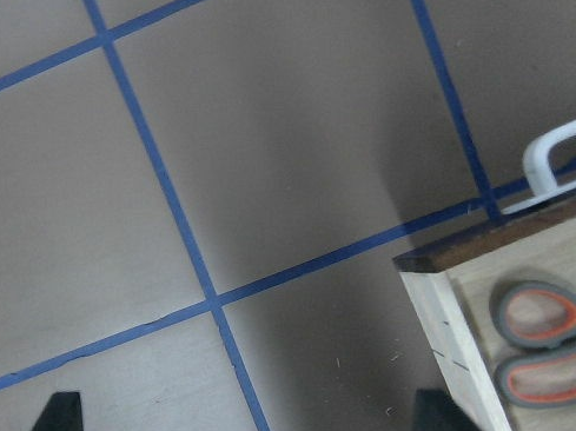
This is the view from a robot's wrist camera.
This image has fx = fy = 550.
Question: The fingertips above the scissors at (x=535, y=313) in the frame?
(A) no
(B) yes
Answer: (A) no

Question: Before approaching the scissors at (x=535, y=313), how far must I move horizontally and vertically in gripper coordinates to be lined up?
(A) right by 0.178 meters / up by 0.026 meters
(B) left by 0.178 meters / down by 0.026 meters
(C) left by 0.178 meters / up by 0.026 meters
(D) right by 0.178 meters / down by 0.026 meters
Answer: (D) right by 0.178 meters / down by 0.026 meters

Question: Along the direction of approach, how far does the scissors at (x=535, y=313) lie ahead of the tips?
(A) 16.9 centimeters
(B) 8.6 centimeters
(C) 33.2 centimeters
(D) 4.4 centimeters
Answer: (A) 16.9 centimeters

